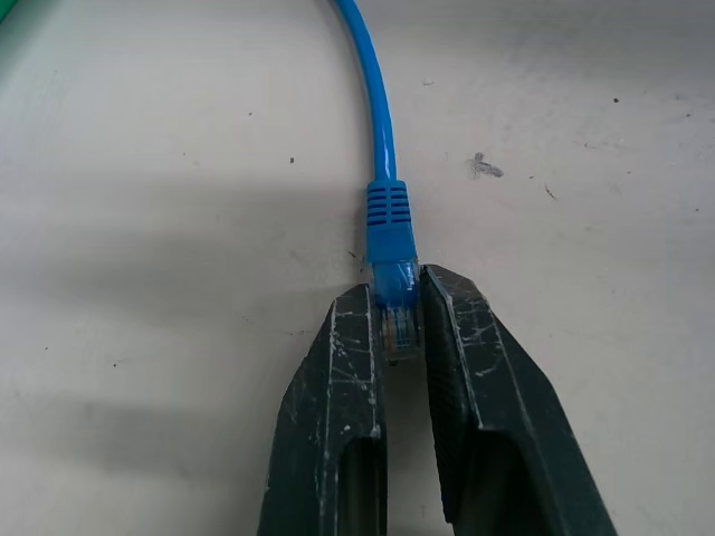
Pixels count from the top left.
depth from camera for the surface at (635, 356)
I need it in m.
0.097
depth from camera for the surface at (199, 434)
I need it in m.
0.097
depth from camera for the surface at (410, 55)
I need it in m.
0.127
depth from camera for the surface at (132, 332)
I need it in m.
0.106
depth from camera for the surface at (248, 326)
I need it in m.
0.105
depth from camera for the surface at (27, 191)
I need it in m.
0.123
